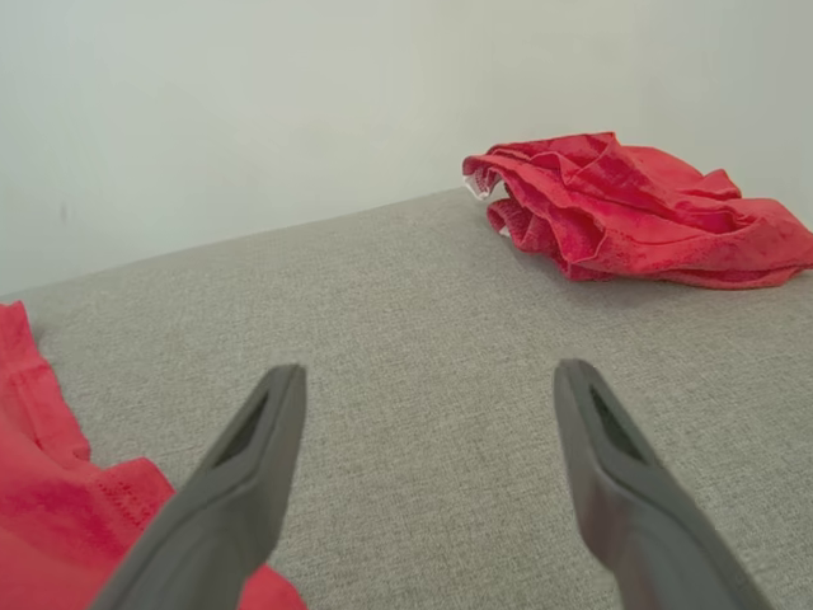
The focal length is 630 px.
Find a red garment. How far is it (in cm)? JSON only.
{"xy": [611, 206], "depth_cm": 31.8}
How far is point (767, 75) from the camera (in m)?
0.715
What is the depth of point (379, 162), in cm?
63.9
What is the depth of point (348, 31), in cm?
57.4
